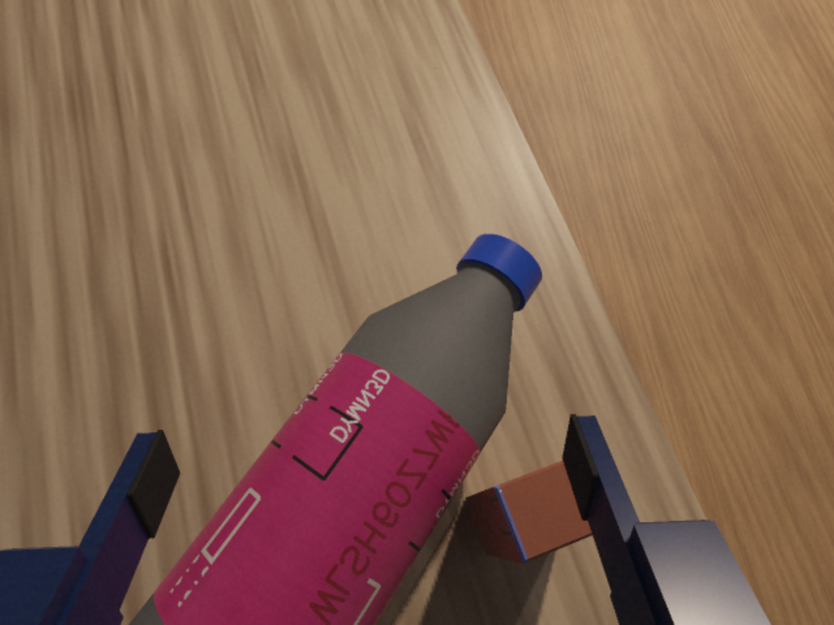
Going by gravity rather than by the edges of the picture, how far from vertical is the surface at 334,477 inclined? Around 85 deg
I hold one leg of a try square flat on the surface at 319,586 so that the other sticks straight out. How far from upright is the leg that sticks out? Around 21 deg
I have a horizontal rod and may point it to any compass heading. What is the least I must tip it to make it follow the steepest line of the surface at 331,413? Around 30 deg
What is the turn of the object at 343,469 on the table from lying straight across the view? Around 56 deg
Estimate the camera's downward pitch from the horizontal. Around 68 deg
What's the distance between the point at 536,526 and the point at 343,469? Around 0.055 meters
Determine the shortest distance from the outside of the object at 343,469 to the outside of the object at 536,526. Around 0.006 meters
